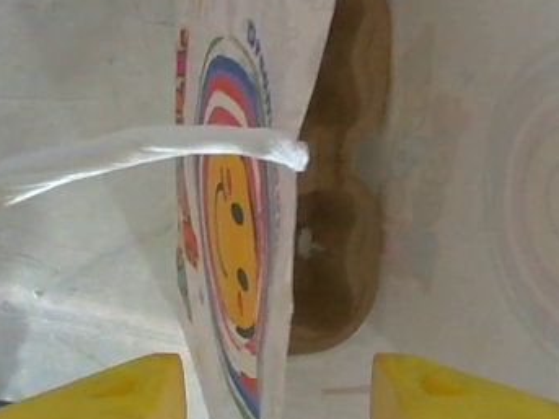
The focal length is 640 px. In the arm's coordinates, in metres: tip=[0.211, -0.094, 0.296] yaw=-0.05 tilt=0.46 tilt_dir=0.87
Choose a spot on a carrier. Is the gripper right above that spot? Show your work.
Carrier: pixel (347, 225)
Going straight down, the gripper lands at: (130, 167)
Gap right in the picture ≈ 0.113 m
Gap up in the picture ≈ -0.032 m
Picture right, in the arm's axes = (cos(yaw), sin(yaw)) = (cos(-0.05), sin(-0.05)) = (0.999, -0.050)
Picture up, in the arm's axes = (-sin(yaw), cos(yaw)) = (0.050, 0.999)
Move = gap right * picture right + gap up * picture up = 0.113 * (0.999, -0.050) + (-0.032) * (0.050, 0.999) = (0.111, -0.038) m
Goal = tip + move = (0.211, -0.094) + (0.111, -0.038) = (0.322, -0.132) m
Distance to move = sqrt(0.111^2 + (-0.038)^2) = 0.117 m
Lined up (within 0.02 m)? 0.117 >= 0.02, so no
